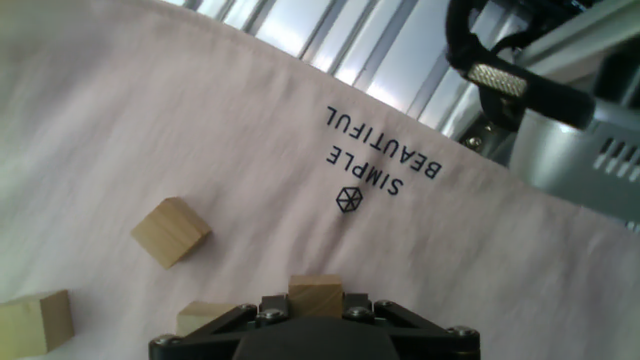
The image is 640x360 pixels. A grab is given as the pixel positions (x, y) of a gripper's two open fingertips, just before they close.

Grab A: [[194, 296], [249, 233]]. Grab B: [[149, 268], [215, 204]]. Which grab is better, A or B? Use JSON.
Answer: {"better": "B", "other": "misses"}

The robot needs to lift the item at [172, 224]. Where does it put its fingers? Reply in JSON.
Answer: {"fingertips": [[146, 259], [207, 201]]}

